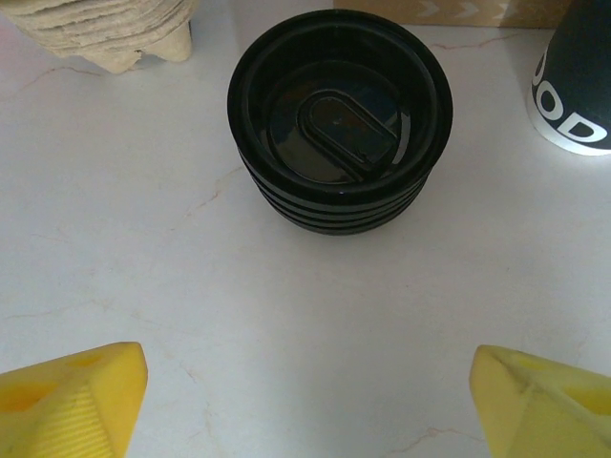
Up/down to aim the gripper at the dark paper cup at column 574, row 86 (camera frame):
Up.
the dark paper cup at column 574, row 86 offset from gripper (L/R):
11.6 centimetres to the right.
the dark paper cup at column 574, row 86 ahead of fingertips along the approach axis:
10.6 centimetres.
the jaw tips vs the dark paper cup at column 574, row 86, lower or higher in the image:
Lower.
